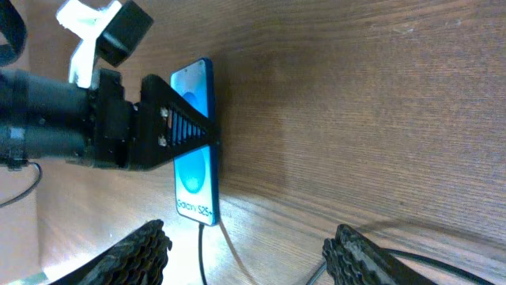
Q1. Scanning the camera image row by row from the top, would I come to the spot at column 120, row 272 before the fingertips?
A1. no

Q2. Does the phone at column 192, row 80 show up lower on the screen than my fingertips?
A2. no

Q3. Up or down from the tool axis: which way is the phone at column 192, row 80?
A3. up

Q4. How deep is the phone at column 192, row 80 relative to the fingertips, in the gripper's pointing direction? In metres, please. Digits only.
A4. 0.180

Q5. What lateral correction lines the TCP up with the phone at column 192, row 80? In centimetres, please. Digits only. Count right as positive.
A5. -5.8

